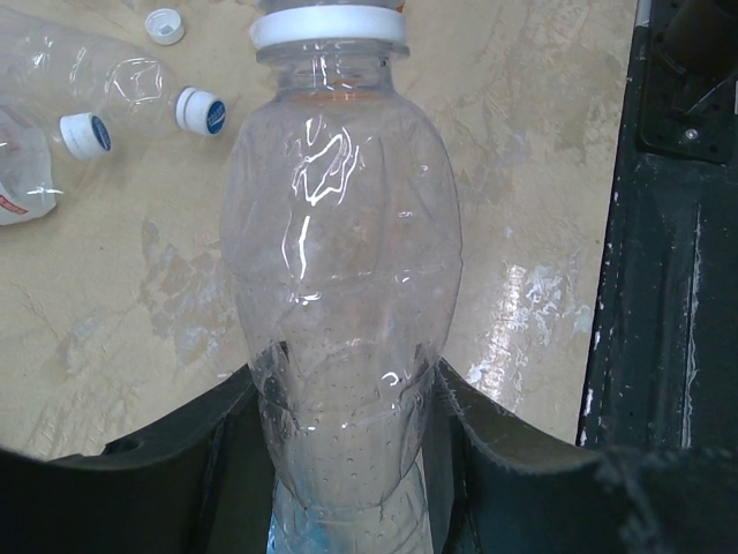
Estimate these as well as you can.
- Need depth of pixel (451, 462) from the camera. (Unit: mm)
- That's 82 millimeters.
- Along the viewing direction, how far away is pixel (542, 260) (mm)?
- Maybe 327 millimeters.
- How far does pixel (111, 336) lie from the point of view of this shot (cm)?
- Approximately 31 centimeters.
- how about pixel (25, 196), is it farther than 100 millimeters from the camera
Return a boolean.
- True
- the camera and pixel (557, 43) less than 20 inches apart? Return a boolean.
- True
